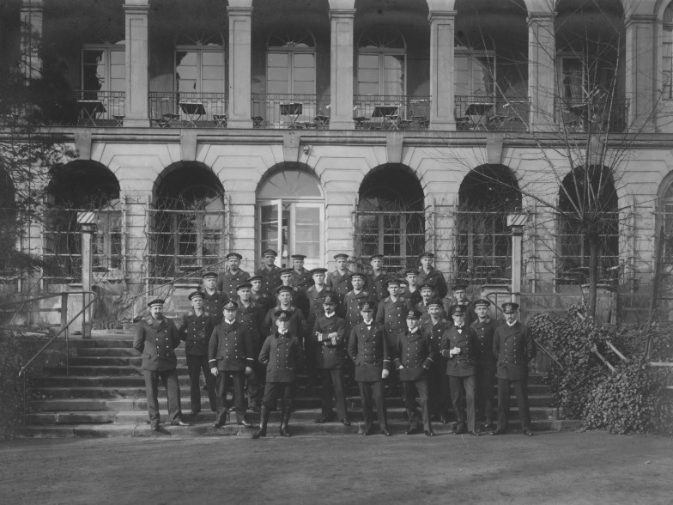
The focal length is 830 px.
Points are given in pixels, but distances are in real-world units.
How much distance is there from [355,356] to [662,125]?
13.2m

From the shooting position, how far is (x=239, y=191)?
21875 millimetres

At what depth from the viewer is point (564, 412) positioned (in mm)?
13289

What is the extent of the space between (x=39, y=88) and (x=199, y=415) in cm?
1219

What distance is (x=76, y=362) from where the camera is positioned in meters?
14.6

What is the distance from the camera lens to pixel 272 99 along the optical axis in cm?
2342

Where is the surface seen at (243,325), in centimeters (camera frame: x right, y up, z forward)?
(-142, -111, 1265)

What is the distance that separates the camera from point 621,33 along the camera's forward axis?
21578 mm

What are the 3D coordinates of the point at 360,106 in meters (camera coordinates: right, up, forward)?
(0.67, 4.13, 23.52)

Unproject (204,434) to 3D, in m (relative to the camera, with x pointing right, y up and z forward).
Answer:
(-1.92, -2.65, 12.10)

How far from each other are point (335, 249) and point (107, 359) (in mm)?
8421

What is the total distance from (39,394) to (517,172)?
13849 millimetres

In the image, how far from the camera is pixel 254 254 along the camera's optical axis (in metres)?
21.7

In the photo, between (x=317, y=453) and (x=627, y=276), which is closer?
(x=317, y=453)

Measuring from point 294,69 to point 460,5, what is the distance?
16.6 ft

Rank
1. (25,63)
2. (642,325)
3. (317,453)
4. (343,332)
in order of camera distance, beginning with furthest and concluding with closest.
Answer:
(25,63), (642,325), (343,332), (317,453)

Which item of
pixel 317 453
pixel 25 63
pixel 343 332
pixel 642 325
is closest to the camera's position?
pixel 317 453

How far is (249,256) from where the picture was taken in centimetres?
2167

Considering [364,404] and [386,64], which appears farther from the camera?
[386,64]

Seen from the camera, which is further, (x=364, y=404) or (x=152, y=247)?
(x=152, y=247)

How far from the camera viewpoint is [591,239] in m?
15.3

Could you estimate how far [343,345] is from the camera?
12.7 metres

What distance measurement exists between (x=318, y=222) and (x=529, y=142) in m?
6.05
